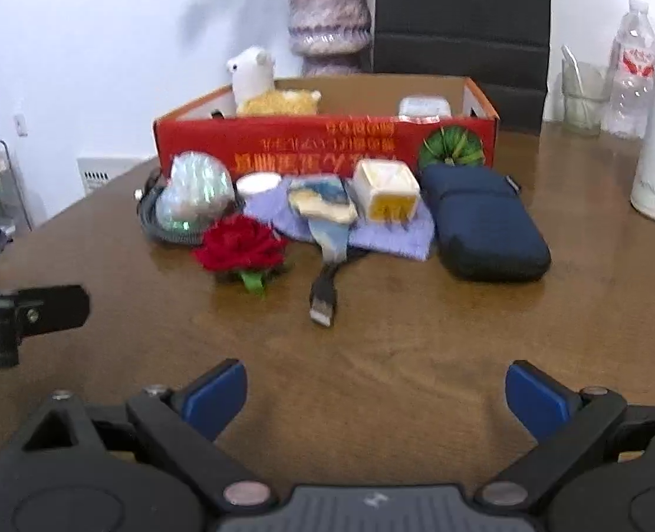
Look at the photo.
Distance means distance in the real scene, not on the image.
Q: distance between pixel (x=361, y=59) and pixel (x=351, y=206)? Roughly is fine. About 46 centimetres.
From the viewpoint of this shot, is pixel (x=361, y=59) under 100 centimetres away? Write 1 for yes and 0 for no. 1
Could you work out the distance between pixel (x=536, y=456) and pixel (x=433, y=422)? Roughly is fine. About 13 centimetres.
